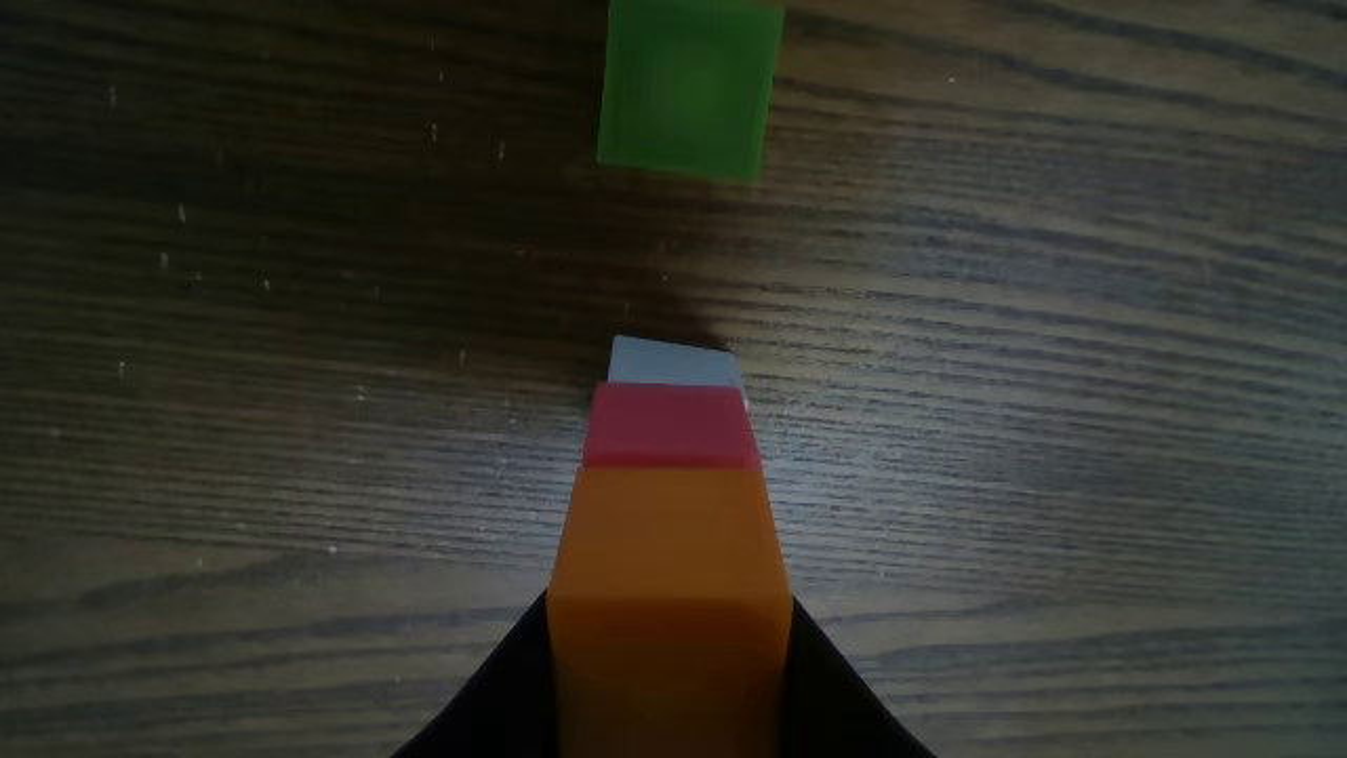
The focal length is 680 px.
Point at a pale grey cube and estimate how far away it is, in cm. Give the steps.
Pixel: (674, 365)
Edge pixels: (611, 358), (737, 367)
Size in pixels = sqrt((737 - 611)**2 + (367 - 358)**2) = 126 px
True size ~ 2.6 cm
Depth = focal length * true size / size in pixels = 680 * 2.6 / 126 = 14.0 cm
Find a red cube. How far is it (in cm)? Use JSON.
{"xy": [668, 428], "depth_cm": 10.7}
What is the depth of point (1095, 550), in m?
0.165
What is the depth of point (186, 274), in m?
0.138
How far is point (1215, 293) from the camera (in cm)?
14.3
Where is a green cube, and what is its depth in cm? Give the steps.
Pixel: (689, 87)
Edge pixels: (605, 78), (770, 92)
Size in pixels = sqrt((770 - 605)**2 + (92 - 78)**2) = 166 px
True size ~ 2.5 cm
Depth = focal length * true size / size in pixels = 680 * 2.5 / 166 = 10.2 cm
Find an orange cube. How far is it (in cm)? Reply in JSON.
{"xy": [670, 569], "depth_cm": 8.2}
